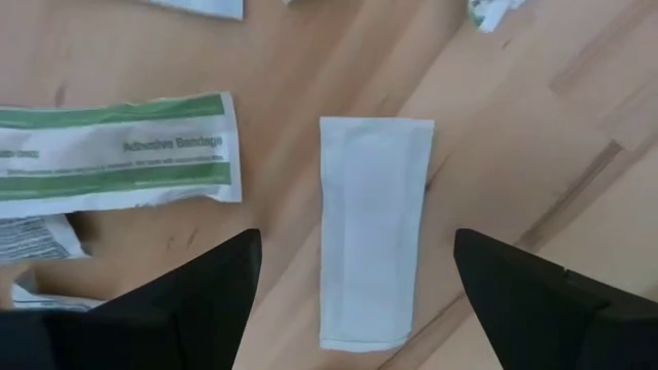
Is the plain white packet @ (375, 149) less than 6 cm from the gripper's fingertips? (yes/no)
yes

